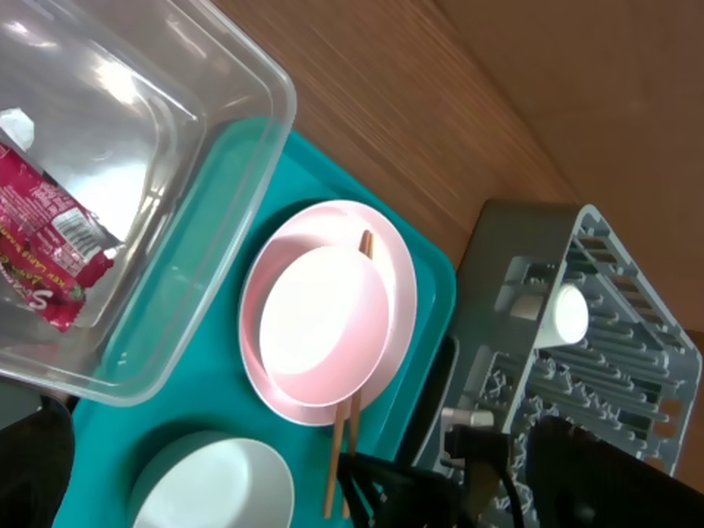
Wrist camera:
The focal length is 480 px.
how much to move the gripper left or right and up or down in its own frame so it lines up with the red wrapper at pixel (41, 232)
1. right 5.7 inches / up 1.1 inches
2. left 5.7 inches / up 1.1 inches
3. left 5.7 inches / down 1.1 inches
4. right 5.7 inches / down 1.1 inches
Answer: 3.
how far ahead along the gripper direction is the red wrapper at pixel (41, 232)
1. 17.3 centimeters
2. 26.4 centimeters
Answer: 1.
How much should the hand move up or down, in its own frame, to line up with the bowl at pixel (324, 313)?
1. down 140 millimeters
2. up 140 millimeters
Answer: 1.
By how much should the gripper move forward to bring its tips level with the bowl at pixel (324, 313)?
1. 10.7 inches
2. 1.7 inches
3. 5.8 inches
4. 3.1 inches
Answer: 1.
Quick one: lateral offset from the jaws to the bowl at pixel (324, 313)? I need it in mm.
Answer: Right 19 millimeters.
